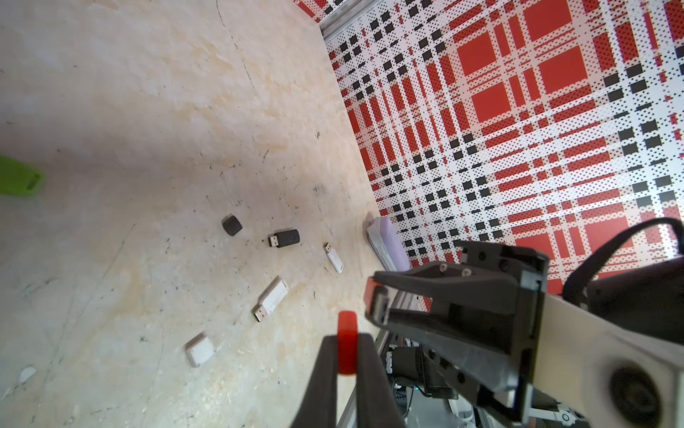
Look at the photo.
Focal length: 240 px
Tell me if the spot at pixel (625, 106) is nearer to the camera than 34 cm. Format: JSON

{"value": false}

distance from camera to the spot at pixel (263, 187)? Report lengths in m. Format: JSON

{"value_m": 0.325}

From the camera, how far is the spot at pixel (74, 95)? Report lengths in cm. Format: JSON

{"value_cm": 18.3}

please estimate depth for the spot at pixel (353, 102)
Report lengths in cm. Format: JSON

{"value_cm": 73.5}

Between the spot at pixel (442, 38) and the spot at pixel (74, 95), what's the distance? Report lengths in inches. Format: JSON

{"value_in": 27.7}

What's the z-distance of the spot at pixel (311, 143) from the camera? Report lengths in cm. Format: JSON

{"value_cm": 45.9}

